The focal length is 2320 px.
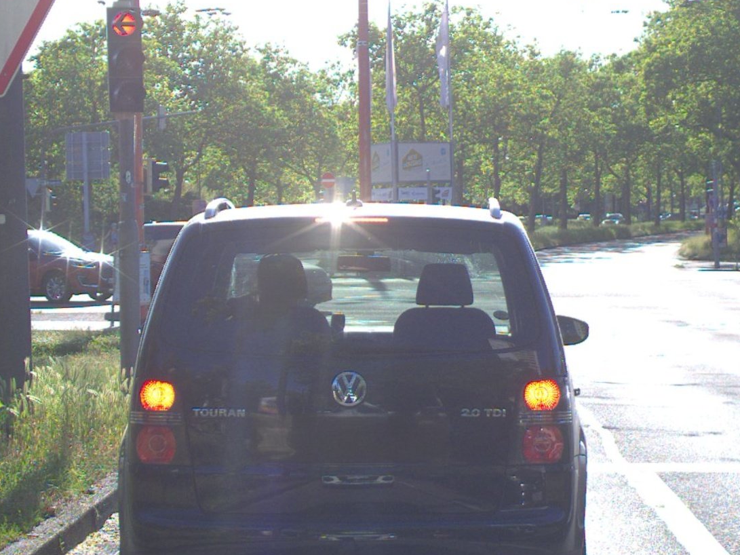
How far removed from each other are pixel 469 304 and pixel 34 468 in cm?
553

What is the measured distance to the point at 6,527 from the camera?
1051 centimetres

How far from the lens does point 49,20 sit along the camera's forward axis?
1455cm

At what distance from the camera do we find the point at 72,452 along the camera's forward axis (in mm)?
13362

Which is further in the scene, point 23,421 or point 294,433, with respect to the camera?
point 23,421

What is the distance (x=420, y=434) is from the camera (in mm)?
8063

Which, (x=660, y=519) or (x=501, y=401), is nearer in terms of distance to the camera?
(x=501, y=401)

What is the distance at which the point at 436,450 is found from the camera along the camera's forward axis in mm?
8027

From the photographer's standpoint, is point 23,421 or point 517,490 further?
point 23,421

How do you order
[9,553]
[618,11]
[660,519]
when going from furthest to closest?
[618,11] → [660,519] → [9,553]

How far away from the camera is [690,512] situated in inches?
500

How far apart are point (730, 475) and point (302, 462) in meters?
7.01

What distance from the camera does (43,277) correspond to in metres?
52.6

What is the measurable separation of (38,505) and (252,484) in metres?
3.82

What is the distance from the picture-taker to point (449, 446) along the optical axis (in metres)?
7.97

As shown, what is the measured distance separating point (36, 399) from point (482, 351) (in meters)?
6.49

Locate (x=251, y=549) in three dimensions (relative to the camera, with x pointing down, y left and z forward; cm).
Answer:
(93, 41, 800)

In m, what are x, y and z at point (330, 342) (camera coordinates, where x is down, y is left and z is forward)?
(0.27, 0.17, 9.79)

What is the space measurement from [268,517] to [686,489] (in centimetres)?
618

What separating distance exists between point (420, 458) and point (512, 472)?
1.07 feet

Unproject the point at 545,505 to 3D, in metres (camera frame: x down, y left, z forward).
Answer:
(0.78, -0.60, 7.98)

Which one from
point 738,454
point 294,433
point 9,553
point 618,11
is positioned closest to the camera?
point 294,433

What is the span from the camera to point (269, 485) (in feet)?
26.6
